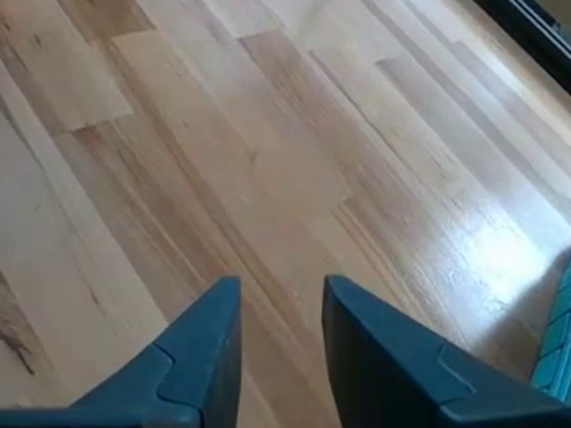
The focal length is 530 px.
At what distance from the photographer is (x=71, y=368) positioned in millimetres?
175

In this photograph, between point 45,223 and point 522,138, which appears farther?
point 522,138

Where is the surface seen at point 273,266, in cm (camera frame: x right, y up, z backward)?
(-0.6, -2.3, -23.6)

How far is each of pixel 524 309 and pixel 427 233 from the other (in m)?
0.06

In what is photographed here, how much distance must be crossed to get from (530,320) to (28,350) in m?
0.24

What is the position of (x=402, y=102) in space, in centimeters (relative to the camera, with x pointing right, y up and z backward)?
(7.4, 7.1, -34.8)

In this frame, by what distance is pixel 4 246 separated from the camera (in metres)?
0.18

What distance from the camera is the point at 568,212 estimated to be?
1.183 ft

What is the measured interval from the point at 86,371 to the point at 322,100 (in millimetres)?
203

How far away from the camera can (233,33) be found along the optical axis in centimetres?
31.2

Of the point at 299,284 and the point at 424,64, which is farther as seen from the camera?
the point at 424,64

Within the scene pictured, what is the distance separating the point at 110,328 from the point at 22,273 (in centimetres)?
3.8

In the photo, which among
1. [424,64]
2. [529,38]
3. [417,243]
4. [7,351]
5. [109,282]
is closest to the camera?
[7,351]

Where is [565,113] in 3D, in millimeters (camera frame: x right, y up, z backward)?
(213, 77, -431)

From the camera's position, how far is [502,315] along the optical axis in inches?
11.17

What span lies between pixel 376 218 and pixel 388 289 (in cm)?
4.0

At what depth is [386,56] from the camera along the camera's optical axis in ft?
1.21

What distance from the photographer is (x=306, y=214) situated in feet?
0.86

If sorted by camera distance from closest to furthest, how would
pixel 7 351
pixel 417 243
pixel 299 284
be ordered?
1. pixel 7 351
2. pixel 299 284
3. pixel 417 243

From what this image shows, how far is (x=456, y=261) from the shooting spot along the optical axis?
0.29 metres

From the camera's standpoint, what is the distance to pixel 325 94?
1.043 ft

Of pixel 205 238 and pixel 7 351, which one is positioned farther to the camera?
pixel 205 238

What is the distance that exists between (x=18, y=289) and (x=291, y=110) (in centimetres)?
17.4
